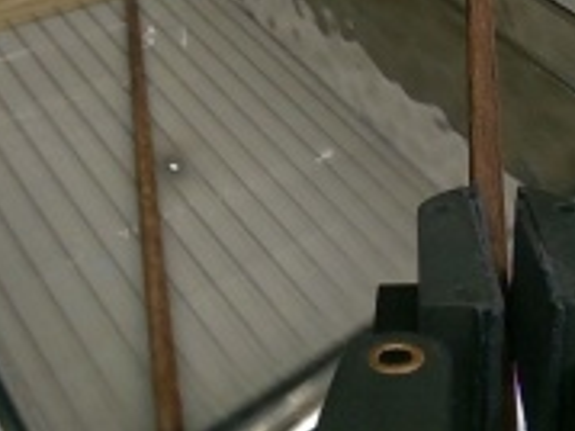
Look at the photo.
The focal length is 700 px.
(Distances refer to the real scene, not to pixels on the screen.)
Measure the spot at pixel (178, 422) to the spot at pixel (342, 4), straight line. -> 15.7 centimeters
Measure the spot at pixel (277, 332) to the spot at pixel (380, 17), straight line. -> 11.5 centimeters
Measure the spot at pixel (345, 40) to the spot at pixel (146, 236), straight line. -> 10.4 centimeters
What's the depth to the spot at pixel (345, 40)? -> 27.0 centimeters
what is distance of the spot at pixel (277, 332) to the camera -> 22.0 centimeters
Looking at this photo, is the spot at pixel (342, 4) or the spot at pixel (178, 422) farther from where the picture was taken? -> the spot at pixel (342, 4)
